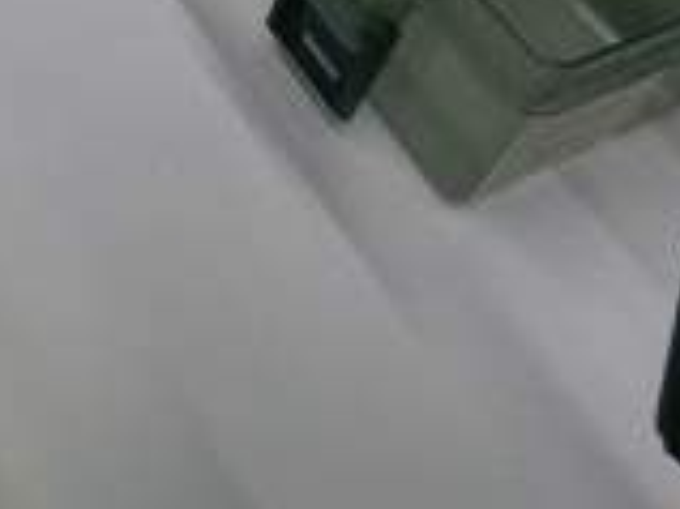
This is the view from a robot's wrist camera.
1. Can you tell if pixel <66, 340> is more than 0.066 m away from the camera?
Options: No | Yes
Yes
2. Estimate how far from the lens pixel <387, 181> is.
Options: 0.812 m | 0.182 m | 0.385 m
0.182 m
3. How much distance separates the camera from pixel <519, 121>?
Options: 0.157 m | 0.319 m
0.157 m
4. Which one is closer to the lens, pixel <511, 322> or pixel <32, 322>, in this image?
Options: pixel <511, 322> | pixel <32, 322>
pixel <32, 322>
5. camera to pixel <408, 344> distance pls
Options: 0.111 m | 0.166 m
0.166 m
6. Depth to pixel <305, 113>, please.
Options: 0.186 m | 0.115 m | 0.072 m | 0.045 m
0.186 m
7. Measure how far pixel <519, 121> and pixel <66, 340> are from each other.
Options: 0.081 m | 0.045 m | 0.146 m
0.081 m
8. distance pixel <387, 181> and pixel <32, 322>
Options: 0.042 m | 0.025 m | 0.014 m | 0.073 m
0.073 m
